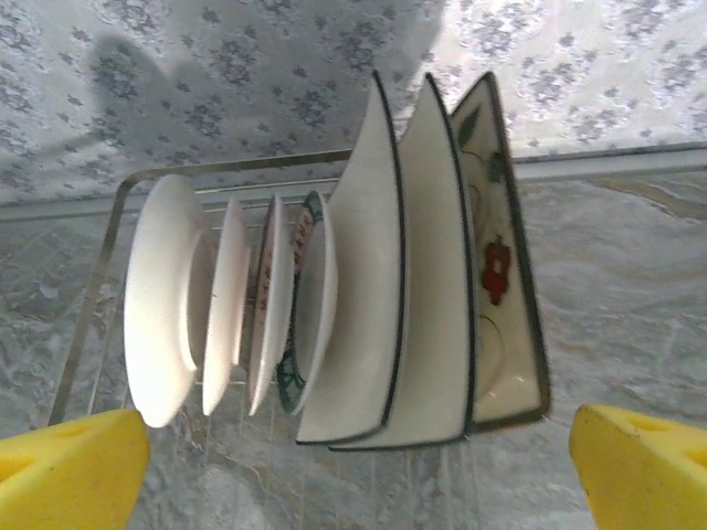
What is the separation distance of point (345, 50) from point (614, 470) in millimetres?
374

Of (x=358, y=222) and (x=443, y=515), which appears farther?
(x=443, y=515)

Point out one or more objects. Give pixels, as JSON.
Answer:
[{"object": "wire dish rack", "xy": [109, 265]}]

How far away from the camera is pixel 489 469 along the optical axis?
0.366m

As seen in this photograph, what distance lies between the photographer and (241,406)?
42.1 cm

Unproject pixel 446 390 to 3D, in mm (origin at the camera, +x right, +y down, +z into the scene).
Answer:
(44, 59, 204)

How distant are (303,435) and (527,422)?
213 mm

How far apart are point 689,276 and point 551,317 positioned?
0.137 meters

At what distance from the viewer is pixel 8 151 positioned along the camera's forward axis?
0.498 m

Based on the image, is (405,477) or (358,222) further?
(405,477)

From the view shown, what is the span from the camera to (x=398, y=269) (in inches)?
8.60

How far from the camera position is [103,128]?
46.1 centimetres

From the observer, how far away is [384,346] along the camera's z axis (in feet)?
0.737

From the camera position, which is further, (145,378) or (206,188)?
(206,188)

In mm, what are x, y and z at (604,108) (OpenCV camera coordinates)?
(252, -158, 430)

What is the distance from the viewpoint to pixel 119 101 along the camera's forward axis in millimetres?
427

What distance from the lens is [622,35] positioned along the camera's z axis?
0.356m

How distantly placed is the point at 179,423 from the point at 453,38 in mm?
436
